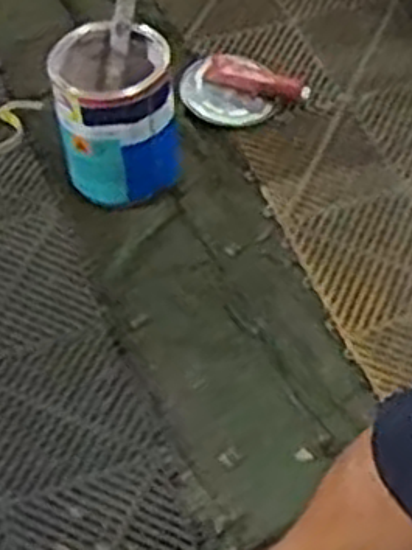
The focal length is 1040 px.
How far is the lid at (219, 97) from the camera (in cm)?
164.2
